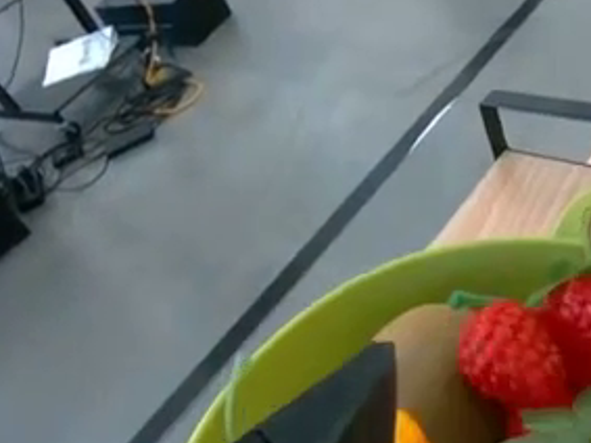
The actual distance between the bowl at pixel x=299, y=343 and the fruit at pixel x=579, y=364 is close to 0.08 meters.
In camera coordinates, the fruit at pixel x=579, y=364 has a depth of 0.14 meters.
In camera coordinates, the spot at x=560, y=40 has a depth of 2.22 meters.
